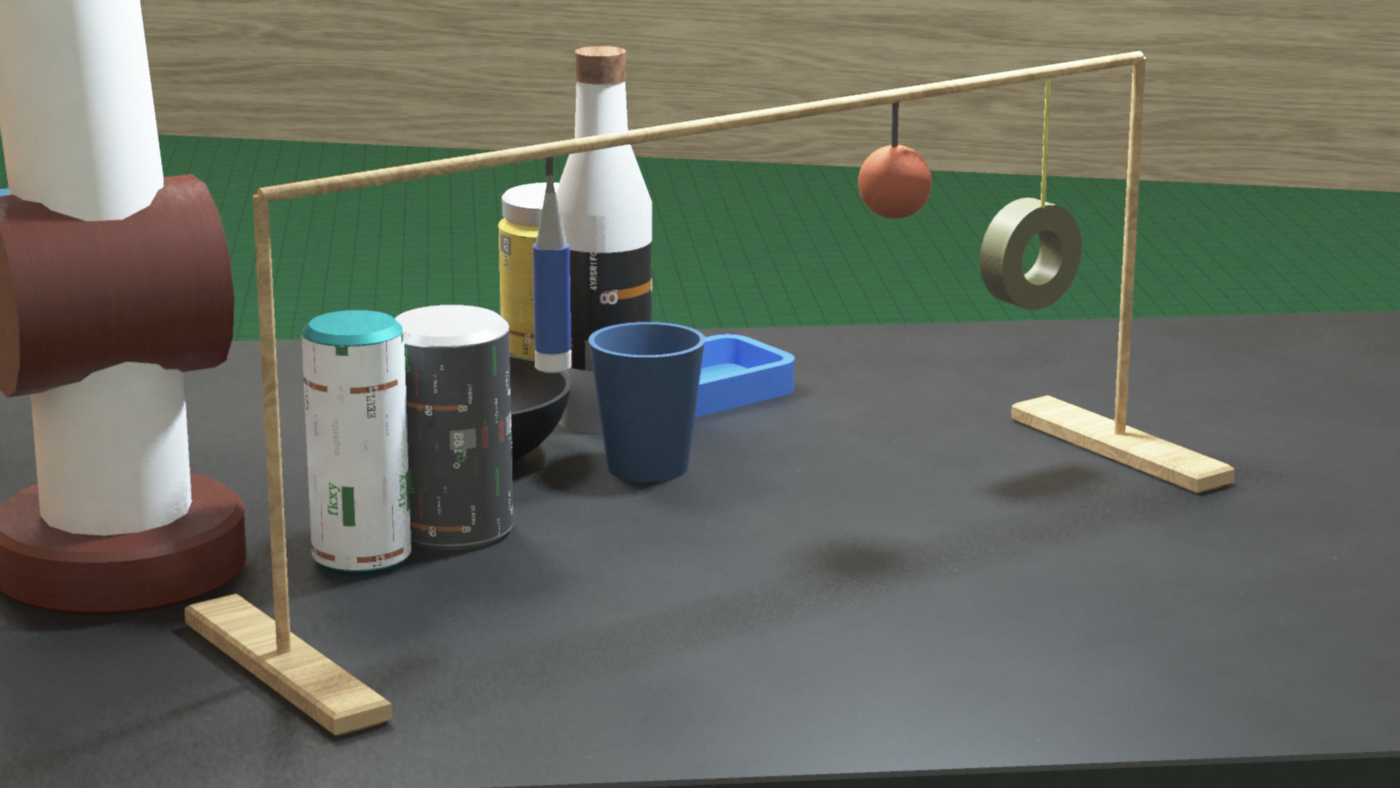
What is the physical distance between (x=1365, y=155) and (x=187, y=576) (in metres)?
3.935

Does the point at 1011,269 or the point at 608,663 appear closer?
the point at 608,663

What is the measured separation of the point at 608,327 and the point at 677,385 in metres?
0.067

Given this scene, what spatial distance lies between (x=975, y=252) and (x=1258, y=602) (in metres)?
3.227

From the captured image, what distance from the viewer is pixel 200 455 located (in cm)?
163.3

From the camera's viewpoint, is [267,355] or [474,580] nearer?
[267,355]

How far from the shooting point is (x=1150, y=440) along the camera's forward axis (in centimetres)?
162.5

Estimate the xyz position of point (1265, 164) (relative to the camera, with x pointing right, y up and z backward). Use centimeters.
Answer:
(104.7, 42.5, -505.4)

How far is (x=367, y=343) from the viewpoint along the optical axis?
4.629 feet

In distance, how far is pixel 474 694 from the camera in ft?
4.302

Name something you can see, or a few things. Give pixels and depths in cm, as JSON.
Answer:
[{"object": "cup", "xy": [647, 397], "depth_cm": 156.7}]

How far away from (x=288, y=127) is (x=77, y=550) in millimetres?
4078

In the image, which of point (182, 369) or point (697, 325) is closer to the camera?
point (182, 369)

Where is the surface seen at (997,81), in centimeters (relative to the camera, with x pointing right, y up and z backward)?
(16.4, 17.2, -150.1)

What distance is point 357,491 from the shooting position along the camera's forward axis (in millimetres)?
1434

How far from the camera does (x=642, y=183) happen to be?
1.647 metres

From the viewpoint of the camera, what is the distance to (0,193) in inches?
133.08

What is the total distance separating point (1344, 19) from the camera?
4945 millimetres
